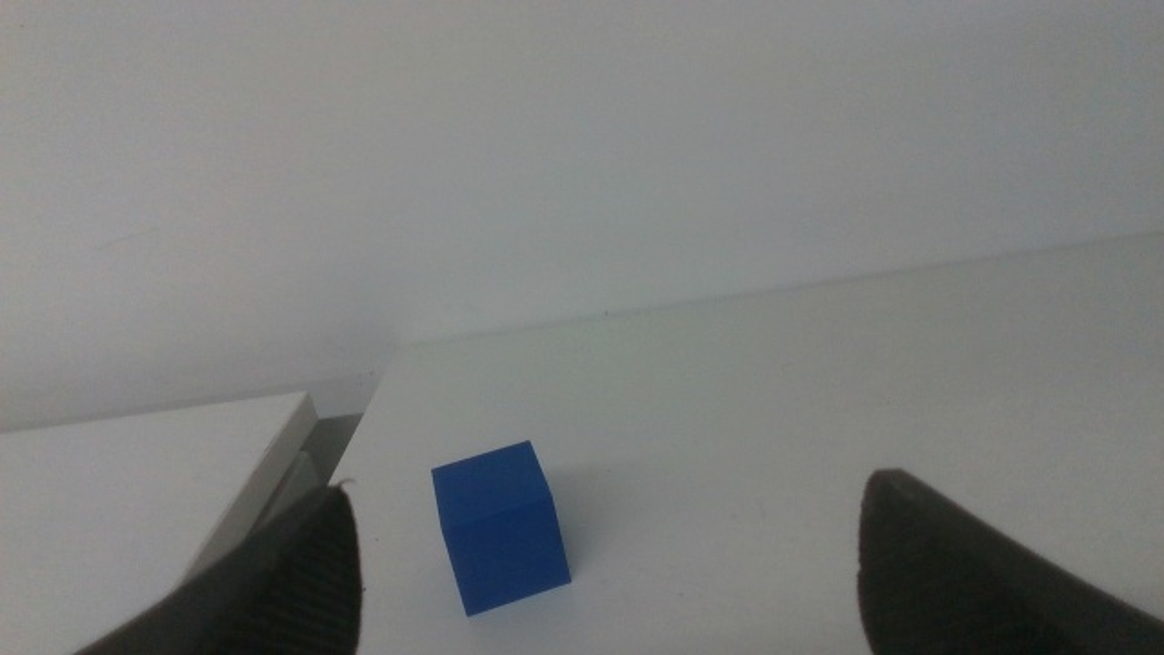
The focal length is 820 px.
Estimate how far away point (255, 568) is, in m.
0.090
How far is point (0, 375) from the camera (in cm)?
68.6
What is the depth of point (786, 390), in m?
0.507
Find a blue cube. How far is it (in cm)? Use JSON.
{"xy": [495, 501], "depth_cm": 36.4}
